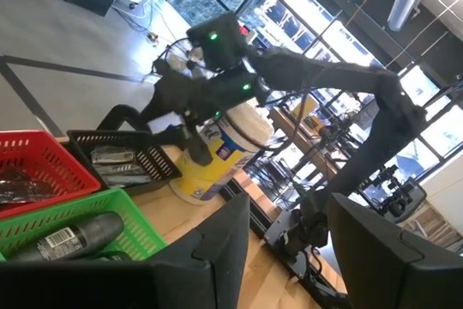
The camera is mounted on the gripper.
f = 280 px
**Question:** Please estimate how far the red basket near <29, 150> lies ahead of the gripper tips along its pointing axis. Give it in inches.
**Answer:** around 8.9 inches

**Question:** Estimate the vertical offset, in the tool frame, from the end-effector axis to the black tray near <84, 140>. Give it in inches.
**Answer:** down 2.4 inches

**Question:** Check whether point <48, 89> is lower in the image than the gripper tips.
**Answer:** no

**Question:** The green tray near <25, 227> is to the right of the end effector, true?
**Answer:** no

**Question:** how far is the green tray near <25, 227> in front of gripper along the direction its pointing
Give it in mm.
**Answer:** around 133 millimetres

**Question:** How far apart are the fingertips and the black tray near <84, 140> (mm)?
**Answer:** around 412 millimetres

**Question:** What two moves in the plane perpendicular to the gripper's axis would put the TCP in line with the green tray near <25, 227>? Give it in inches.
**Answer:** left 9.8 inches, down 4.0 inches

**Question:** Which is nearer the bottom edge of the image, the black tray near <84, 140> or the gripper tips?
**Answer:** the gripper tips

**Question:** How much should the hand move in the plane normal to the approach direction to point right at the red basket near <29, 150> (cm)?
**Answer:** left 30.7 centimetres, down 5.3 centimetres

